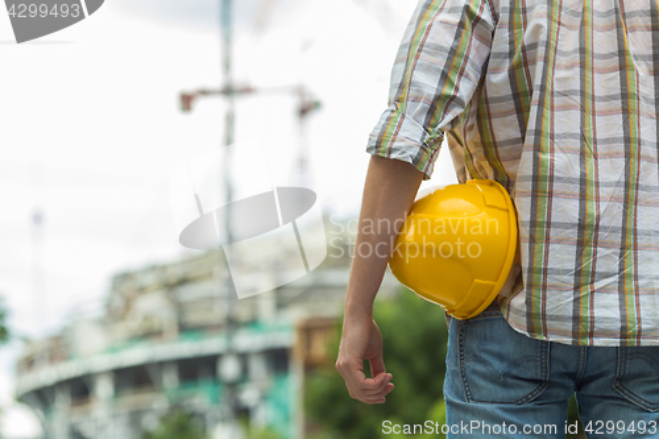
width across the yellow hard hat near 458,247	22 centimetres
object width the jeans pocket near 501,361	14 centimetres
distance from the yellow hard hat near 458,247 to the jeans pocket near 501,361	20 centimetres
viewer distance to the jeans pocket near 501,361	163 centimetres
